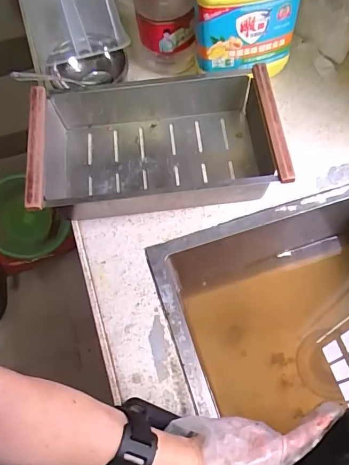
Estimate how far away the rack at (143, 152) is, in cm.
56.8
